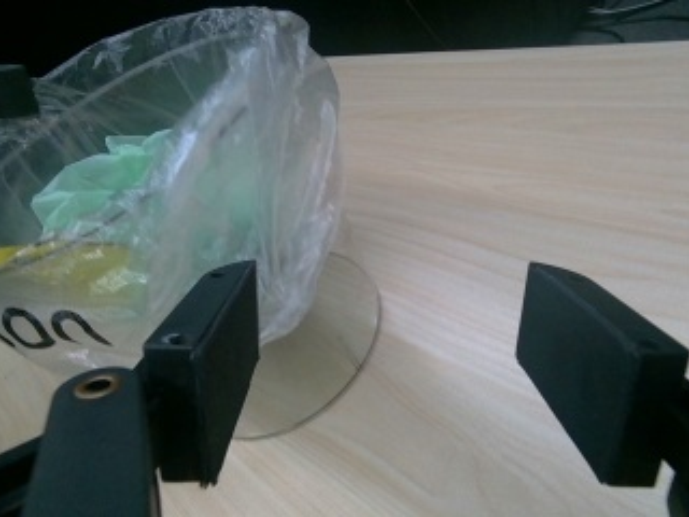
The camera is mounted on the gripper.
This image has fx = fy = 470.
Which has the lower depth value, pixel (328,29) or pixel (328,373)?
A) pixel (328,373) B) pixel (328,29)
A)
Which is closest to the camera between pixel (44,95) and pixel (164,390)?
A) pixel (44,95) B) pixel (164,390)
B)
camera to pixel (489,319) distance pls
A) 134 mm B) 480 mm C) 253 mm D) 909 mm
C)
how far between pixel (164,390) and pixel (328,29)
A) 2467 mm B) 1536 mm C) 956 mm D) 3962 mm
B)
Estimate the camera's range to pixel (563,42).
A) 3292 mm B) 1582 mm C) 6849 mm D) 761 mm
B)
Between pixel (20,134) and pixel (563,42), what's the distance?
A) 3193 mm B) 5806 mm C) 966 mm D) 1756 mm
D)
